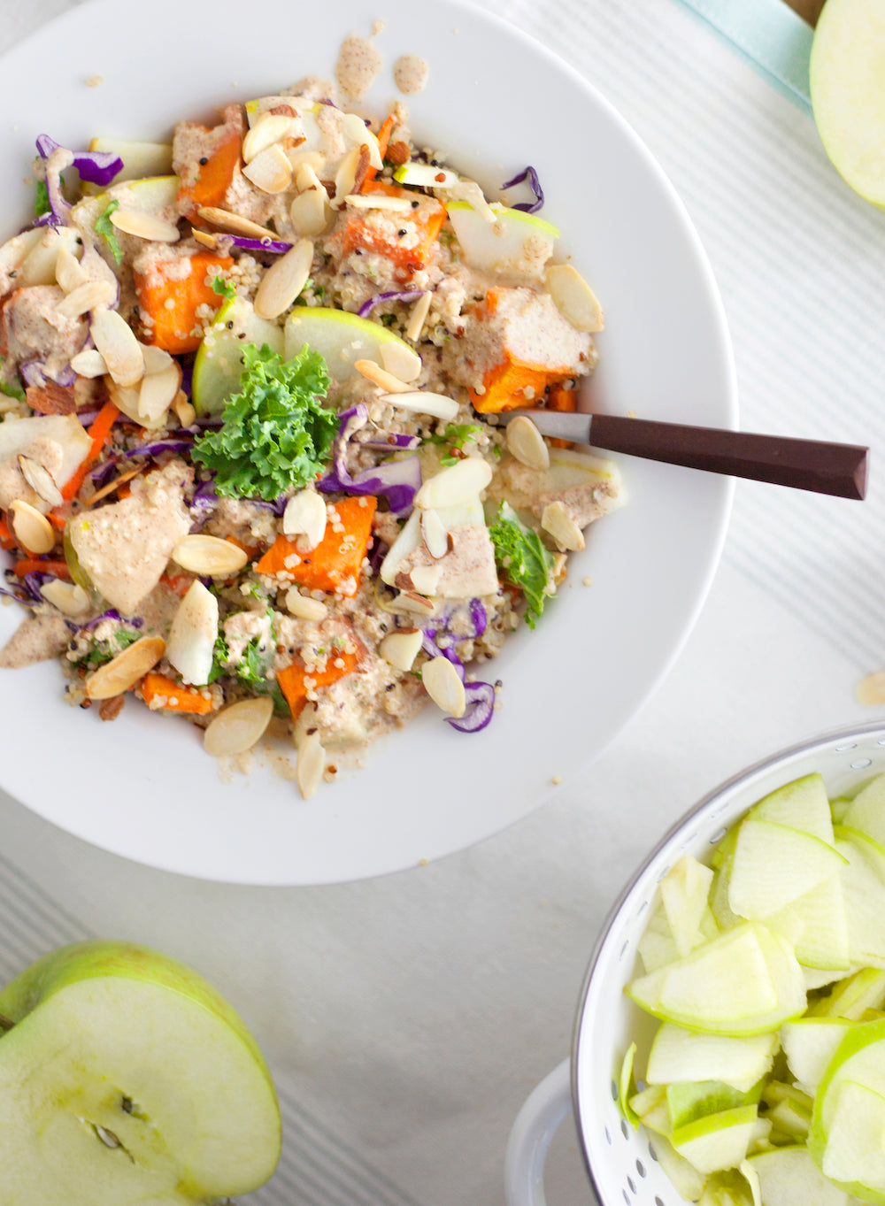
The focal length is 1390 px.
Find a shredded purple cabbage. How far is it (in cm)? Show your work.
Pixel: (370, 479)
Edges: (335, 441), (412, 503)
Size in pixels = sqrt((412 - 335)^2 + (503 - 441)^2) = 99 px
Real size: about 2.4 cm
Distance from the camera = focal length * real size / size in pixels = 1390 * 2.4 / 99 = 33.7 cm
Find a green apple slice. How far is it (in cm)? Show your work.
Pixel: (728, 984)
Edges: (632, 999), (801, 974)
Size in pixels = sqrt((801 - 632)^2 + (999 - 974)^2) = 171 px
Real size: about 4.2 cm
Distance from the camera = focal length * real size / size in pixels = 1390 * 4.2 / 171 = 34.1 cm
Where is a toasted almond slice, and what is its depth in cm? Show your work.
Pixel: (285, 280)
Edges: (260, 316), (310, 240)
Size in pixels = sqrt((310 - 260)^2 + (316 - 240)^2) = 91 px
Real size: about 2.2 cm
Distance from the camera = focal length * real size / size in pixels = 1390 * 2.2 / 91 = 33.6 cm
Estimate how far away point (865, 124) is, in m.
0.38
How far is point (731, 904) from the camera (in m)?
0.34
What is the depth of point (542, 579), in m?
0.34
